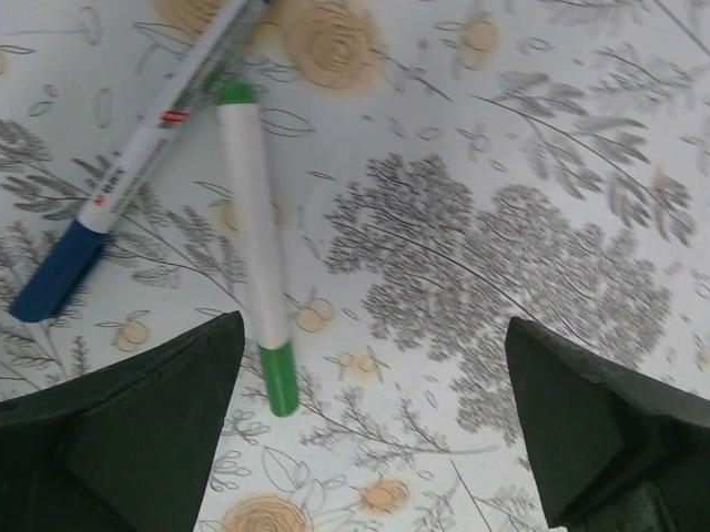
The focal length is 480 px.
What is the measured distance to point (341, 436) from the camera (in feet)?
0.668

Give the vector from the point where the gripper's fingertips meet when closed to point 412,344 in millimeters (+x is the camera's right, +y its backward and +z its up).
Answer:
(18, -46, -12)

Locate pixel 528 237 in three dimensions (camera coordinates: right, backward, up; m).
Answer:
(0.069, -0.187, 0.011)

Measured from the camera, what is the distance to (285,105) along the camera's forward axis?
16.7cm

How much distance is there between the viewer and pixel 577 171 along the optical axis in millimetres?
181

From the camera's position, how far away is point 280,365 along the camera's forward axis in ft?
0.604

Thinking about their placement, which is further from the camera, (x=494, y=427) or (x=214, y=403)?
(x=494, y=427)

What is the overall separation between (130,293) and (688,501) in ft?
0.577

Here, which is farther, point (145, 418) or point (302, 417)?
point (302, 417)

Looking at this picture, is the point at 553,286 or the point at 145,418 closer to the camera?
the point at 145,418

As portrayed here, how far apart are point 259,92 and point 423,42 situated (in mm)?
59

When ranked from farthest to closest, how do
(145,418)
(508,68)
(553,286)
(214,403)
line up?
(553,286) > (508,68) > (214,403) > (145,418)

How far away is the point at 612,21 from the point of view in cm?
16.8

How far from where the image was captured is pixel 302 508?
21.2 cm

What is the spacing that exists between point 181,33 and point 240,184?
0.052 metres

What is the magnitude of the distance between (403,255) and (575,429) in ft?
0.328

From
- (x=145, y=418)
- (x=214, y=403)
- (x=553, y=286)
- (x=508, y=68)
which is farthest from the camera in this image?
(x=553, y=286)

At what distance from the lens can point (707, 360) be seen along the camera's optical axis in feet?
0.689

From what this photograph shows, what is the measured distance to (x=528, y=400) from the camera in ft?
0.415

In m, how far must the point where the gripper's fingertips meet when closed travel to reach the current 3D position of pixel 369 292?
0.040

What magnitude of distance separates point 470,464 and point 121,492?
167 mm

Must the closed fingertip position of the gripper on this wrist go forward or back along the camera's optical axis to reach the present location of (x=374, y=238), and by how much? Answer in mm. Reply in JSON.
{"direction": "forward", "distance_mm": 33}

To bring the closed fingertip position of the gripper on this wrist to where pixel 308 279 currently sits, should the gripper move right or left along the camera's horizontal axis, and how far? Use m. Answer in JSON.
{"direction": "left", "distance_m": 0.023}

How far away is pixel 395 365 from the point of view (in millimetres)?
197

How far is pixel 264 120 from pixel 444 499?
18.2 centimetres

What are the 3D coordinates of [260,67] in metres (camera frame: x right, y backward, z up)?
(-0.032, -0.163, 0.067)

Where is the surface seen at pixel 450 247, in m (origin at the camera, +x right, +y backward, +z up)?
(0.038, -0.185, 0.007)
